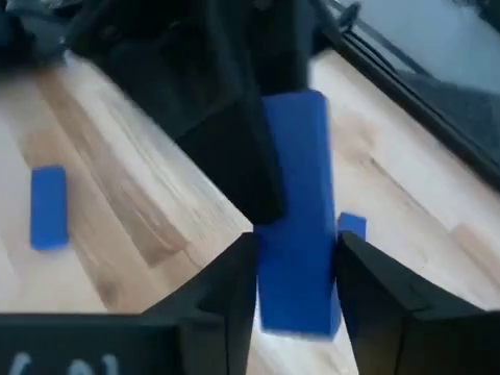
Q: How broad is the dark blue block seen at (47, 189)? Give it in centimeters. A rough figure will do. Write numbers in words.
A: three centimetres
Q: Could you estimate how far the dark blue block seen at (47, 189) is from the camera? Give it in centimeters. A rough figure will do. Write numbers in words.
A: twenty-nine centimetres
